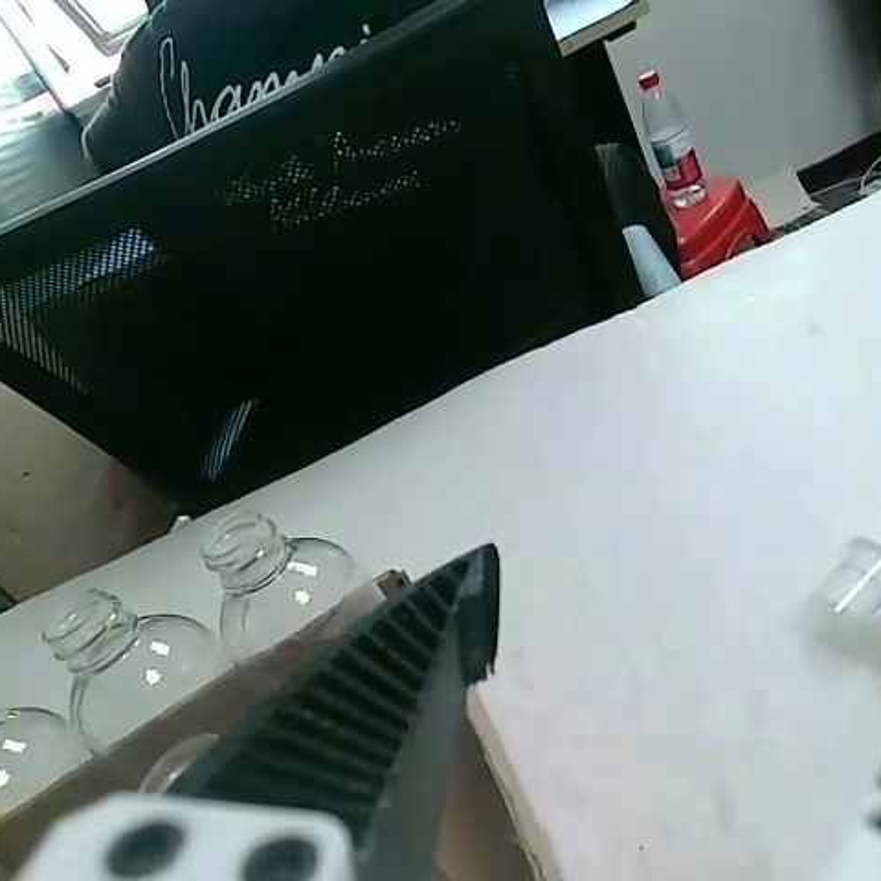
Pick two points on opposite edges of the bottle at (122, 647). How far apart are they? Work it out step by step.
Actual span: about 3.8 cm
Endpoints: (87, 591), (162, 709)
Apparent span = sqrt((162 - 87)^2 + (709 - 591)^2) = 140 px
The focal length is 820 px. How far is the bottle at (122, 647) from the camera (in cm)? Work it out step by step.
Depth = focal length * actual span / apparent span = 820 * 3.8 / 140 = 22.3 cm
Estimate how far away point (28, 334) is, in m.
0.57
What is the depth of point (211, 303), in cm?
60.1
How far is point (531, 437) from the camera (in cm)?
43.5
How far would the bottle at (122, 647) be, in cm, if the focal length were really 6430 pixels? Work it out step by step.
Depth = focal length * actual span / apparent span = 6430 * 3.8 / 140 = 174.5 cm
